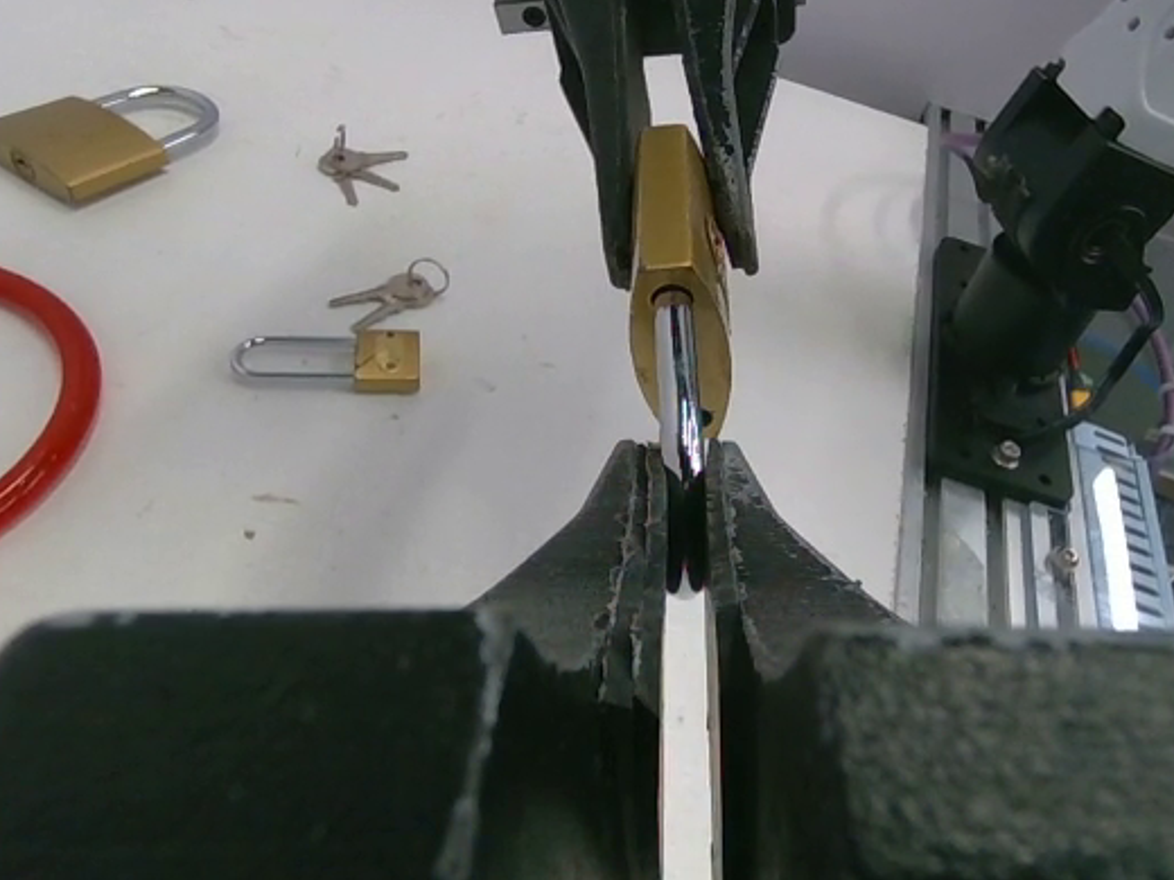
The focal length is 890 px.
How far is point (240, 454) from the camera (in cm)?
33.0
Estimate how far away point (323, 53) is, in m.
0.555
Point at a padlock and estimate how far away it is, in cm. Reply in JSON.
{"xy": [73, 145], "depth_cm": 41.1}
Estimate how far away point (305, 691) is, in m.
0.033
